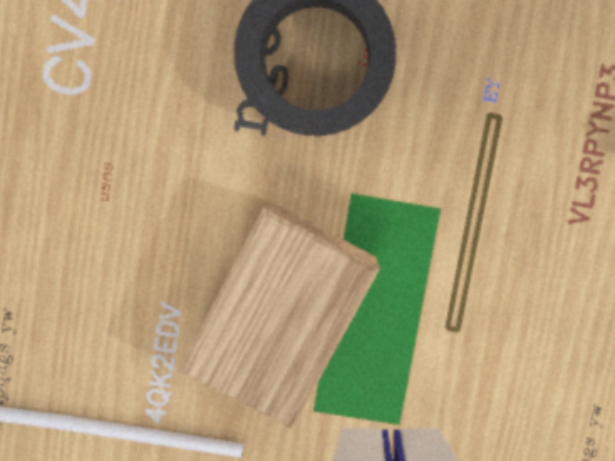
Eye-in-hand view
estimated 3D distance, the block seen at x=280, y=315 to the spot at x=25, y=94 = 10.7 centimetres.
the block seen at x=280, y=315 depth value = 22.4 centimetres.
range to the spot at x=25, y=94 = 24.1 centimetres.
